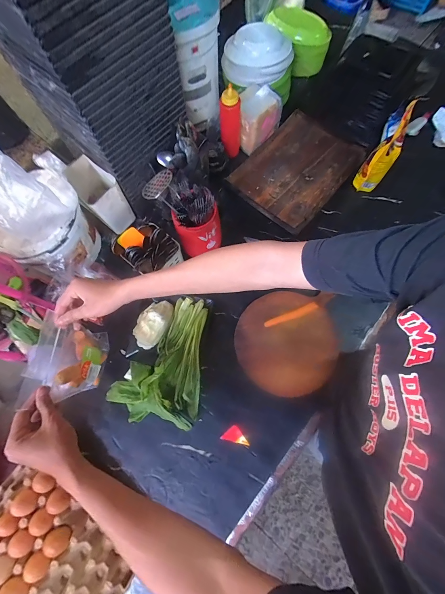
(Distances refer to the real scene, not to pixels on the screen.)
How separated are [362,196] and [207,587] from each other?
0.92 meters

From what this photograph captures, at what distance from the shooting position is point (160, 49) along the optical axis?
1.655 ft

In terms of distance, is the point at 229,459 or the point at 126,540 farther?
the point at 229,459

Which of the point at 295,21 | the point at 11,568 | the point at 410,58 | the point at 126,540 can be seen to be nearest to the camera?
the point at 126,540

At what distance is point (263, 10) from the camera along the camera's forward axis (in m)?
0.90

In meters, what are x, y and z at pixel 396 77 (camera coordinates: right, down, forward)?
(0.470, -0.593, 0.688)

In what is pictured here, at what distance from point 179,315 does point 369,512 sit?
509mm

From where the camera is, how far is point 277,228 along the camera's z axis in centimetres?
75.1

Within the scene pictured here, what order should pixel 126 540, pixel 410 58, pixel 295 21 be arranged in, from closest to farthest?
1. pixel 126 540
2. pixel 410 58
3. pixel 295 21

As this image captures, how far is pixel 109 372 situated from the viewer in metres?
0.66

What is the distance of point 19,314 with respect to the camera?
0.54 meters

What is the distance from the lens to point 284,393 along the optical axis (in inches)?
25.85

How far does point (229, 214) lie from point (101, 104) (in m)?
0.39

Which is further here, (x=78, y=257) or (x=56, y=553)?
(x=78, y=257)

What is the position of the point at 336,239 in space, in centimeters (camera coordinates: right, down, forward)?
(14.6, -7.3, 32.6)

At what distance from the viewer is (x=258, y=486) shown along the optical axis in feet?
1.87

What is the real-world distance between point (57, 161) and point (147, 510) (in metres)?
0.77

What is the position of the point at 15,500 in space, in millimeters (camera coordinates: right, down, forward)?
(-403, 395, 496)

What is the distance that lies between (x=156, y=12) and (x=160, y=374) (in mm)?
709

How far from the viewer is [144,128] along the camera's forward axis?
0.59 metres

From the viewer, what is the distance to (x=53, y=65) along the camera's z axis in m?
0.40

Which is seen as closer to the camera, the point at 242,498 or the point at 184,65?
the point at 242,498

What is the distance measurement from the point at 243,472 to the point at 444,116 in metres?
1.19
